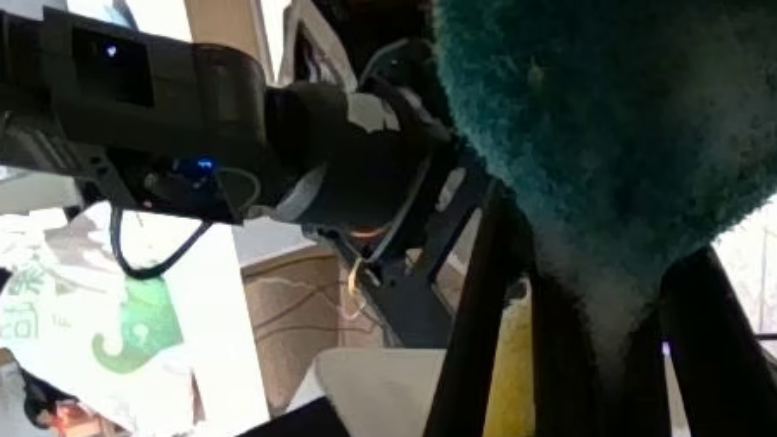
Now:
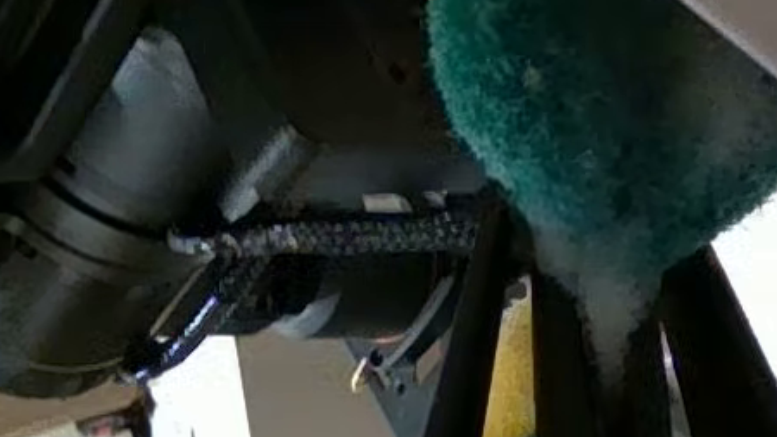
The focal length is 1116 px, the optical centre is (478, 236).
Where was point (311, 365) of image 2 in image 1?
hidden
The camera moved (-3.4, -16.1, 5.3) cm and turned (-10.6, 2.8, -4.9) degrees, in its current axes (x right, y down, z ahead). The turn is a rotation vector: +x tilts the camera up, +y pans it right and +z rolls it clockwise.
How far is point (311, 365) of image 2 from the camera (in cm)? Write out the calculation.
In image 1: hidden, so can't triangulate
Estimated depth ~ 157.6 cm
